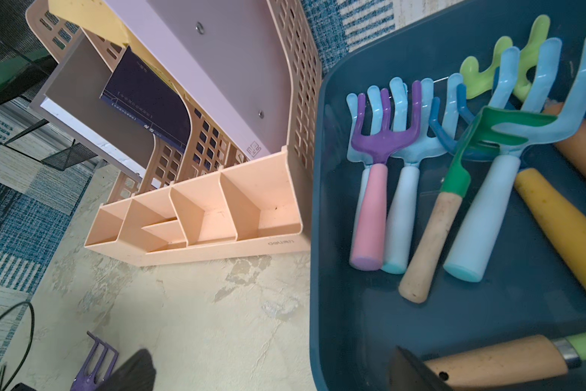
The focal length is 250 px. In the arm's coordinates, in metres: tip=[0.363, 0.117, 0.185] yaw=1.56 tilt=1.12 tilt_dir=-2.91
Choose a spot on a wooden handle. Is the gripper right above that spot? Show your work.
Wooden handle: pixel (528, 359)
Going straight down, the gripper lands at: (346, 390)
Offset right in the picture ≈ 0.114 m
Offset up in the picture ≈ 0.014 m
Picture right, in the arm's axes = (cos(yaw), sin(yaw)) = (cos(1.56), sin(1.56)) = (0.011, 1.000)
Picture up, in the arm's axes = (-sin(yaw), cos(yaw)) = (-1.000, 0.011)
Move = offset right · picture right + offset up · picture up = 0.114 · (0.011, 1.000) + 0.014 · (-1.000, 0.011) = (-0.013, 0.114) m
Target = tip + move = (0.363, 0.117) + (-0.013, 0.114) = (0.350, 0.231) m
Length of the move = √((-0.013)² + 0.114²) = 0.115 m
Lined up (within 0.02 m)? 0.115 ≥ 0.02, so no
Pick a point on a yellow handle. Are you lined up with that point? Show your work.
Yellow handle: pixel (558, 222)
Going straight down, the gripper lands at: (346, 390)
Offset right in the picture ≈ 0.165 m
Offset up in the picture ≈ 0.094 m
Picture right, in the arm's axes = (cos(yaw), sin(yaw)) = (cos(1.56), sin(1.56)) = (0.011, 1.000)
Picture up, in the arm's axes = (-sin(yaw), cos(yaw)) = (-1.000, 0.011)
Move = offset right · picture right + offset up · picture up = 0.165 · (0.011, 1.000) + 0.094 · (-1.000, 0.011) = (-0.092, 0.166) m
Target = tip + move = (0.363, 0.117) + (-0.092, 0.166) = (0.271, 0.283) m
Length of the move = √((-0.092)² + 0.166²) = 0.190 m
Lined up (within 0.02 m)? 0.190 ≥ 0.02, so no
